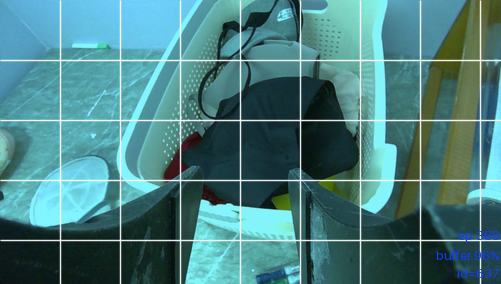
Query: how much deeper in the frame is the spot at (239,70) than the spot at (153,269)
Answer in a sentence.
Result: The spot at (239,70) sits deeper in the scene than the spot at (153,269), by 0.27 metres.
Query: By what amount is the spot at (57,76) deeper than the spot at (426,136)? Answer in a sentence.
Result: Seen from the camera, the spot at (57,76) lies further off than the spot at (426,136) by about 0.26 metres.
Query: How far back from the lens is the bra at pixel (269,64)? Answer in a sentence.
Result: The z-distance from the camera to the bra at pixel (269,64) is 0.33 metres.
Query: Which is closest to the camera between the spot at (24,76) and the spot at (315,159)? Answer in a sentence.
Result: Checking the spot at (24,76) against the spot at (315,159), the one with less depth is the spot at (315,159).
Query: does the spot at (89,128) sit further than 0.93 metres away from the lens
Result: No
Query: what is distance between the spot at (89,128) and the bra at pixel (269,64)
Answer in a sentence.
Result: The 3D distance between the spot at (89,128) and the bra at pixel (269,64) comes to 0.44 metres.
